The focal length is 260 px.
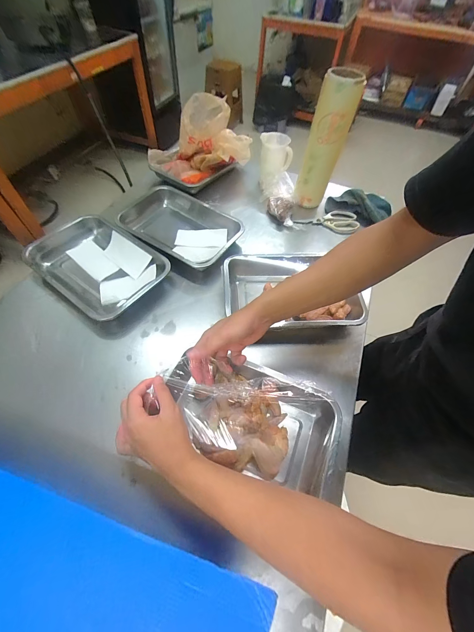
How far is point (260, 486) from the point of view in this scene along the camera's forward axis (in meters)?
0.29

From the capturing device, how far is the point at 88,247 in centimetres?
67.9

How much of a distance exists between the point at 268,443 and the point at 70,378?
0.39 metres

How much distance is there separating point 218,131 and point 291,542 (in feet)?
3.15

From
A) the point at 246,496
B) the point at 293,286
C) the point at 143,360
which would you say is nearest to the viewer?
the point at 246,496

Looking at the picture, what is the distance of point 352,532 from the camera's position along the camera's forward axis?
0.24 m

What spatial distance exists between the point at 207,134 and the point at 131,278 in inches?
20.17

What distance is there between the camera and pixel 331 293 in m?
0.40

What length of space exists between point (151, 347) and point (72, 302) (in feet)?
0.65

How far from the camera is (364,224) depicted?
0.78m

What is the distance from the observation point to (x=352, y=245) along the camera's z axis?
395 millimetres

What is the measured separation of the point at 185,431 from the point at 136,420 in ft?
0.22

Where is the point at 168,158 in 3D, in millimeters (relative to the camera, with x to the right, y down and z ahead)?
(-231, -529, 866)

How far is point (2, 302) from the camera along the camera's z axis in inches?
22.48

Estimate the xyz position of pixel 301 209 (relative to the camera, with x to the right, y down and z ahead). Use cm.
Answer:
(20.8, -34.6, 83.5)

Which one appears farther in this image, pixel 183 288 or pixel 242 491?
pixel 183 288

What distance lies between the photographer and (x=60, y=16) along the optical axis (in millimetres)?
1622

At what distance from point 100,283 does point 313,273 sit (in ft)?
1.63

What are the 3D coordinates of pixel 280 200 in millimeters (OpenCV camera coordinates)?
(132, -348, 777)

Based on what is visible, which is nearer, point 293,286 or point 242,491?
point 242,491

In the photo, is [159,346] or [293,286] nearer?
[293,286]

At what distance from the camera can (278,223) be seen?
2.511 feet

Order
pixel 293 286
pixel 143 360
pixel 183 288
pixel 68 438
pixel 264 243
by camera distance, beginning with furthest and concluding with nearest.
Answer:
1. pixel 264 243
2. pixel 183 288
3. pixel 143 360
4. pixel 68 438
5. pixel 293 286
